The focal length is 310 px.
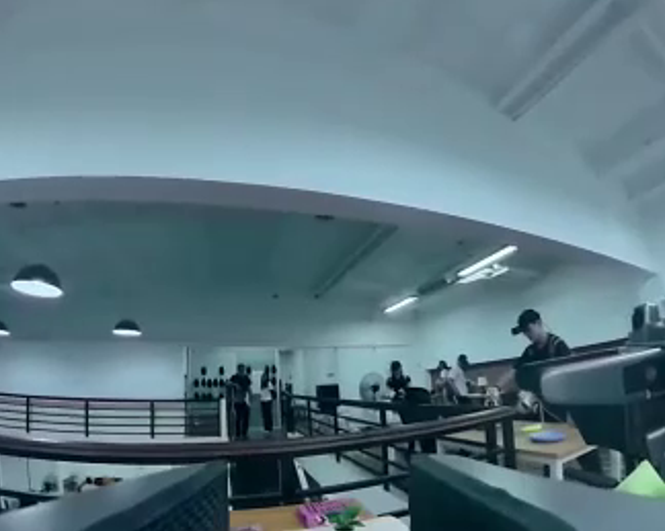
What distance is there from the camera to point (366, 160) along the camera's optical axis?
1.699m

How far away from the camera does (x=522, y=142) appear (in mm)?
2498

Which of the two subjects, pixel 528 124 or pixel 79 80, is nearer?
pixel 79 80

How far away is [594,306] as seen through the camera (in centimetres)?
388.4

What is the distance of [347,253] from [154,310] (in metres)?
3.932

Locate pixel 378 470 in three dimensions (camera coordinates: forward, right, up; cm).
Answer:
(288.1, 52.6, -219.2)

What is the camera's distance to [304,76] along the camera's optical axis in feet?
5.986

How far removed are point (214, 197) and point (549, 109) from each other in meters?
3.089

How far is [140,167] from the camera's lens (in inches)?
49.08

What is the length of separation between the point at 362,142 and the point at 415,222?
0.551 m

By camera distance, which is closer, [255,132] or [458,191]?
[255,132]

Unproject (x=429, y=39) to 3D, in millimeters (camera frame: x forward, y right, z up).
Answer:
(2164, 761, 1775)

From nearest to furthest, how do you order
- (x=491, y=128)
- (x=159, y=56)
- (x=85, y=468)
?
(x=159, y=56) → (x=491, y=128) → (x=85, y=468)

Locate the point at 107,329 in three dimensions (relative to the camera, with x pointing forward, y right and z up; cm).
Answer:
(536.3, -459.5, -118.8)

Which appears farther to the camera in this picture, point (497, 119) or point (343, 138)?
point (497, 119)

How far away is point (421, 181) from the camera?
1790mm

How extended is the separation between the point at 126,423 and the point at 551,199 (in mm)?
7588

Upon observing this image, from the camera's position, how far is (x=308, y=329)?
6366 millimetres

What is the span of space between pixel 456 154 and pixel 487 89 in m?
1.210

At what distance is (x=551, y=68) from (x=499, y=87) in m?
0.480

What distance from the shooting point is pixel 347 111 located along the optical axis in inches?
71.61

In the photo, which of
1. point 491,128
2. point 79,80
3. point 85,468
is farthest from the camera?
point 85,468

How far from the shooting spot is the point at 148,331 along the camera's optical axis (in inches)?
211.42
